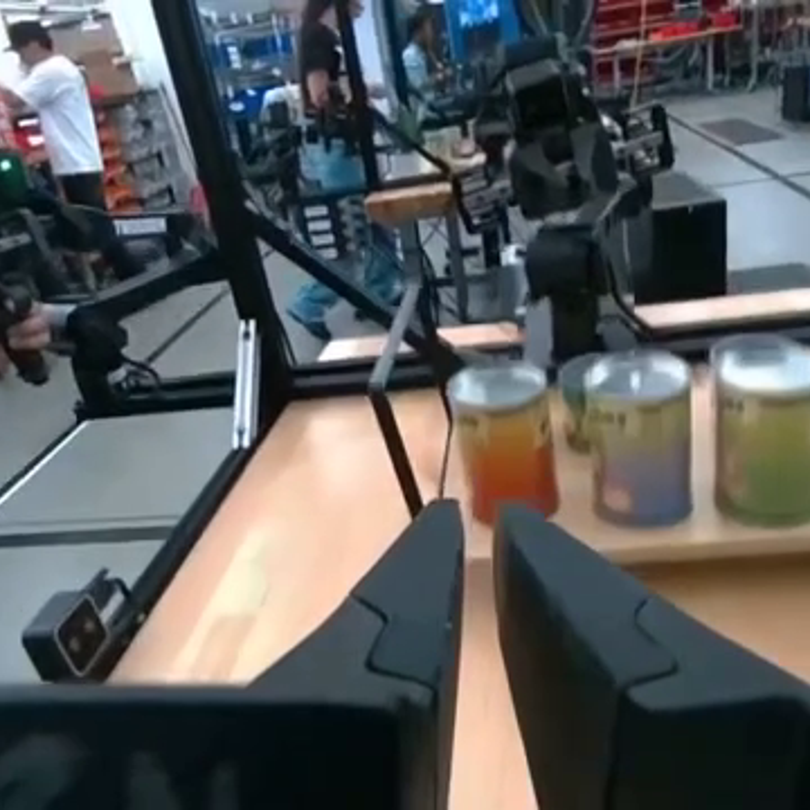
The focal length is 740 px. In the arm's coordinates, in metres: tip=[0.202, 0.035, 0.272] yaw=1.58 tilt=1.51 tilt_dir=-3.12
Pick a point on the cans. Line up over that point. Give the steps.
Cans: at (633, 439)
Where the gripper would land: below the picture
Offset right in the picture ≈ 0.093 m
Offset up in the picture ≈ 0.317 m
Picture right, in the arm's axes = (cos(yaw), sin(yaw)) = (cos(1.58), sin(1.58)) = (-0.009, 1.000)
Picture up, in the arm's axes = (-sin(yaw), cos(yaw)) = (-1.000, -0.009)
Move = offset right × picture right + offset up × picture up = 0.093 × (-0.009, 1.000) + 0.317 × (-1.000, -0.009) = (-0.318, 0.090) m
Target = tip + move = (0.202, 0.035) + (-0.318, 0.090) = (-0.116, 0.125) m
Distance to move = √((-0.318)² + 0.090²) = 0.330 m
Lined up before moving (within 0.02 m)? 0.330 ≥ 0.02, so no
